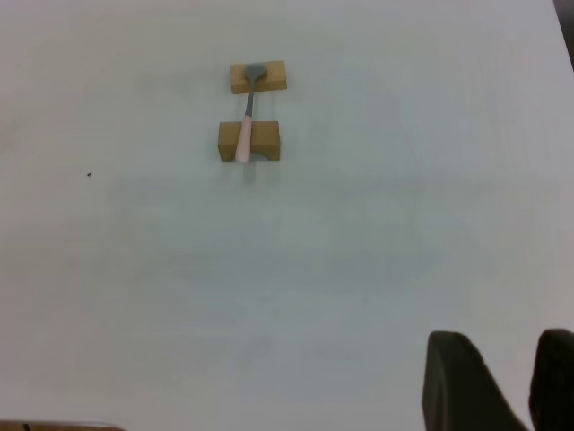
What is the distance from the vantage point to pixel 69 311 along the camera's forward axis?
1.559 feet

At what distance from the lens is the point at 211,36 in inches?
24.65

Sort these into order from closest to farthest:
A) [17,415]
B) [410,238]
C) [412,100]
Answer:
[17,415] → [410,238] → [412,100]

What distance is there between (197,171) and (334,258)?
162mm

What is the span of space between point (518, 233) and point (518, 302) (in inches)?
2.63

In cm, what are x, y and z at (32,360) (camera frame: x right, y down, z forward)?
(-20.7, 11.6, 45.6)

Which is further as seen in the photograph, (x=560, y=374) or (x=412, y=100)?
(x=412, y=100)

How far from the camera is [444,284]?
483 mm

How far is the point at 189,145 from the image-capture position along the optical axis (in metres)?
0.556

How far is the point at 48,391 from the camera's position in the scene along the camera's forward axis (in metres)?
0.444

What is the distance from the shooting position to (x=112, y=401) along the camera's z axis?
1.443 ft

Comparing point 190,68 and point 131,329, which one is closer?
point 131,329

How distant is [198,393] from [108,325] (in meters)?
0.099

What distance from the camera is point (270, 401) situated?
438 millimetres

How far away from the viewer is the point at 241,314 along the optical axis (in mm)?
472

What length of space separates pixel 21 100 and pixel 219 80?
0.210 metres

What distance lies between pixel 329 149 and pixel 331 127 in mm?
27

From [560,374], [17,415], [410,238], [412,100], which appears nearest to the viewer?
[560,374]

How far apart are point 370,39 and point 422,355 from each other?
0.359 meters

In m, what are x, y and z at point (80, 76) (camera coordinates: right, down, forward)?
(-0.221, -0.156, 0.599)

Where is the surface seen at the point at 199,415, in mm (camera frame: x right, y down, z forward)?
(-66, 154, 434)

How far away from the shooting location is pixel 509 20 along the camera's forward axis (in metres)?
0.634

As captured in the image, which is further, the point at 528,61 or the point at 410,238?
the point at 528,61
